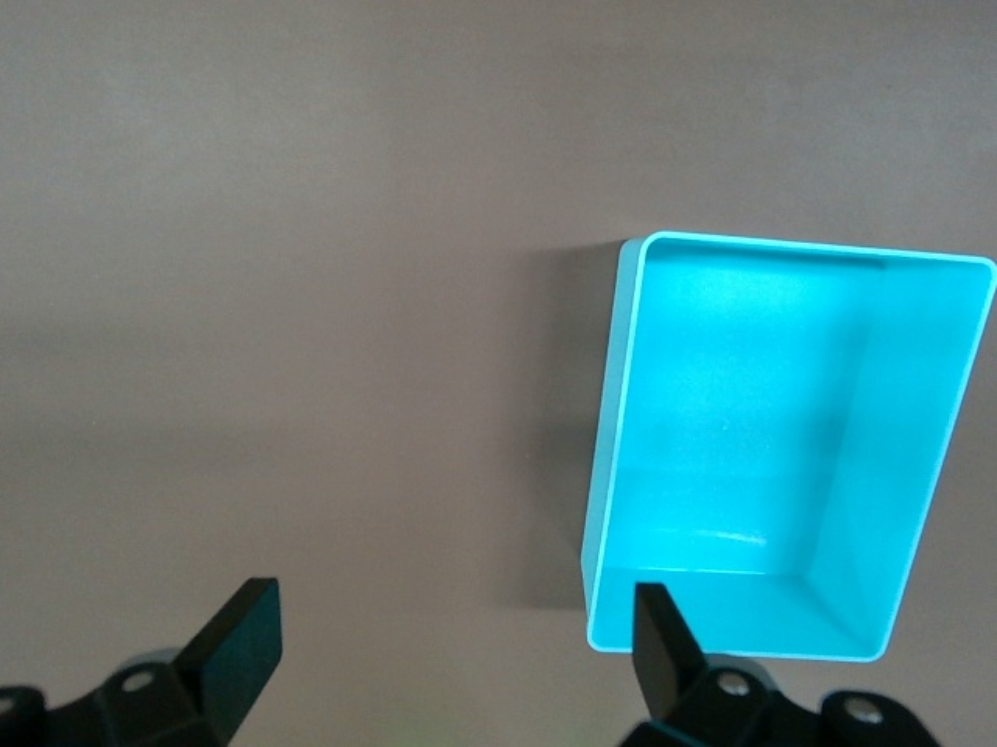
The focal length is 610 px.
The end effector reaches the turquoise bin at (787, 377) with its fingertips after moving 259 mm right, 17 mm up and 354 mm forward.
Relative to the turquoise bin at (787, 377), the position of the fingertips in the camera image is lower.
